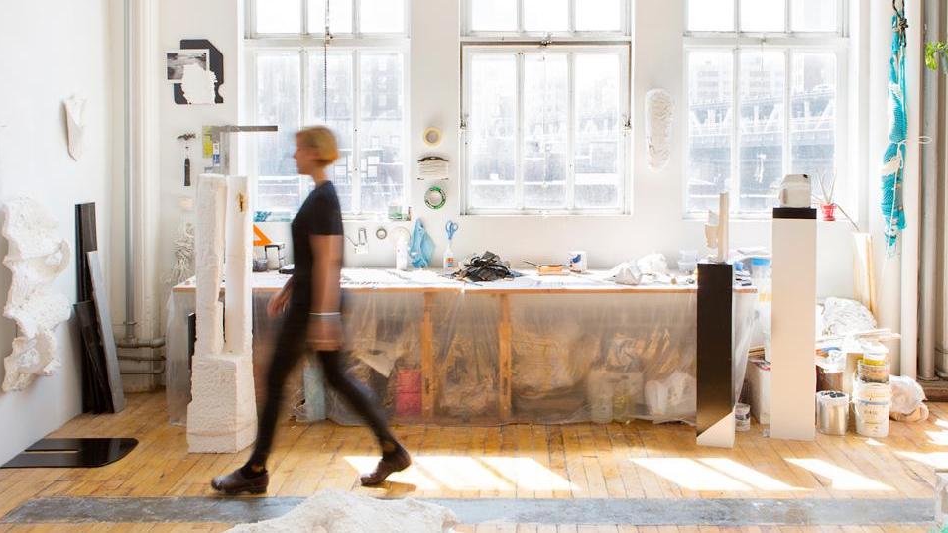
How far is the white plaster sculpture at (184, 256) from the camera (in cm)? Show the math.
Opposite edges: (184, 223), (182, 283)
Actual span ≈ 36.4 cm
Span in pixels = √((184 - 182)² + (283 - 223)²) = 60 px
Focal length ≈ 1110 px
Depth = focal length · actual span / span in pixels = 1110 · 36.4 / 60 = 673.4 cm
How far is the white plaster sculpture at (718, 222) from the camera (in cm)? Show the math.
Opposite edges: (719, 192), (719, 262)
Actual span ≈ 36.2 cm
Span in pixels = 262 - 192 = 70 px
Depth = focal length · actual span / span in pixels = 1110 · 36.2 / 70 = 574.0 cm
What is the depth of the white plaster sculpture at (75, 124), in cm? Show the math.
Opposite edges: (75, 95), (75, 161)
Actual span ≈ 35.7 cm
Span in pixels = 161 - 95 = 66 px
Depth = focal length · actual span / span in pixels = 1110 · 35.7 / 66 = 600.4 cm
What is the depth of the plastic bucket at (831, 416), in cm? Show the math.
Opposite edges: (833, 391), (833, 435)
Actual span ≈ 23.2 cm
Span in pixels = 435 - 391 = 44 px
Depth = focal length · actual span / span in pixels = 1110 · 23.2 / 44 = 585.3 cm
